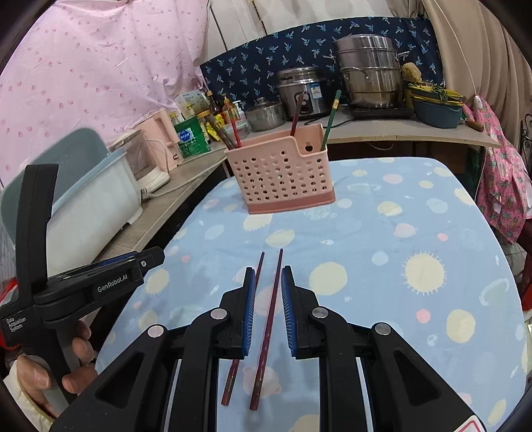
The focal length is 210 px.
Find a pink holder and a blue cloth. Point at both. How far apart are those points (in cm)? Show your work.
Pink holder: at (281, 171), depth ~ 36.6 cm
Blue cloth: at (403, 251), depth ~ 24.9 cm
Difference in the image plane ~ 21.7 cm
Depth difference = 36.6 - 24.9 = 11.7 cm
Total distance = sqrt(difference in the image plane**2 + depth difference**2) = sqrt(21.7**2 + 11.7**2) = 24.7 cm
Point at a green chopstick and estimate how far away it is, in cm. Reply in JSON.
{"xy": [338, 93], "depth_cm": 31.1}
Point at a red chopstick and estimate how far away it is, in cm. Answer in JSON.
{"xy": [259, 377], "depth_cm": 18.2}
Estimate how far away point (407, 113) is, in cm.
59.7
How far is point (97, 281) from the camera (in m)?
0.089
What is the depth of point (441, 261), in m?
0.209
